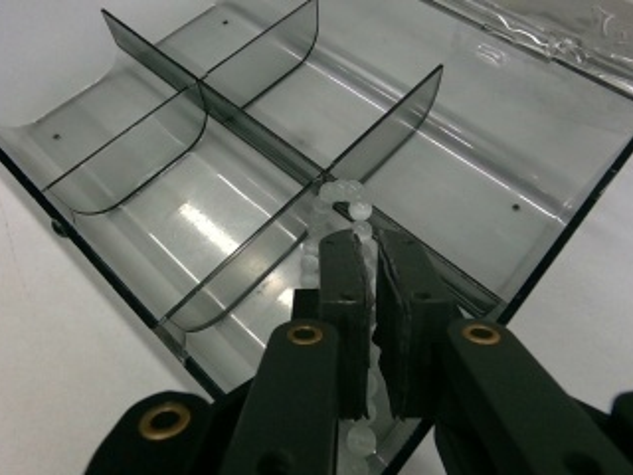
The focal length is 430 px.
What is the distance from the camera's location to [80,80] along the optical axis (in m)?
0.189

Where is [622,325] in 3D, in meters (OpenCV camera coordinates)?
(0.092, 0.027, 0.126)

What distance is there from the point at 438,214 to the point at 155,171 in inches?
4.06

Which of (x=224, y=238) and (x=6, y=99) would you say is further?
(x=6, y=99)

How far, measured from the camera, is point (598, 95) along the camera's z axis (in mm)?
114

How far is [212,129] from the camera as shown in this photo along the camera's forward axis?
0.167 m

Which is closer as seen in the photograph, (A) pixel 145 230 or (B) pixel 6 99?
(A) pixel 145 230

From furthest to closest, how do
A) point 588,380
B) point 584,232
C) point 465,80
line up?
1. point 465,80
2. point 584,232
3. point 588,380

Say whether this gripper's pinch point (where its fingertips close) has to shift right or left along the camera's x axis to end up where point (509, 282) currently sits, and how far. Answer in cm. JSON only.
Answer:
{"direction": "right", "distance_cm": 4.9}

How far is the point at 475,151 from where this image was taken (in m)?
0.157

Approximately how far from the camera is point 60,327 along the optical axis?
13.6 cm

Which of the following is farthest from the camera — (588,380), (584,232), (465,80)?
(465,80)

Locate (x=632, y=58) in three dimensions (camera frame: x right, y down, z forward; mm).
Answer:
(94, -53, 124)

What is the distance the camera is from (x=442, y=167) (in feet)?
0.507

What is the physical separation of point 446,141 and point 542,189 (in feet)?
0.125

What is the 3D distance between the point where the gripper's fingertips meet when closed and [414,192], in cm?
4.9

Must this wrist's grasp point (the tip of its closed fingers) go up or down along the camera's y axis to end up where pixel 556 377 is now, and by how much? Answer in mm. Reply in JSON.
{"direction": "down", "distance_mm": 34}

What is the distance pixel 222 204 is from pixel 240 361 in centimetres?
5.5

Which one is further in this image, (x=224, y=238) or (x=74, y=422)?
(x=224, y=238)

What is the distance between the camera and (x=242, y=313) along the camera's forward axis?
13.4cm

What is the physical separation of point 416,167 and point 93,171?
0.393 ft

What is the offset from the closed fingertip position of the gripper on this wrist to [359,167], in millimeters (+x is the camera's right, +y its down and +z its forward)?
(2, -30, 30)

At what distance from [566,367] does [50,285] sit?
0.163 metres

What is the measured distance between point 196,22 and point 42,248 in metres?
0.120

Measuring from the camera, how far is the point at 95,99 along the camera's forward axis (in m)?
0.181

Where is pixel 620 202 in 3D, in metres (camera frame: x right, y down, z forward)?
(0.105, -0.012, 0.145)

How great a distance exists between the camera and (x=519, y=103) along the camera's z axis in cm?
16.6
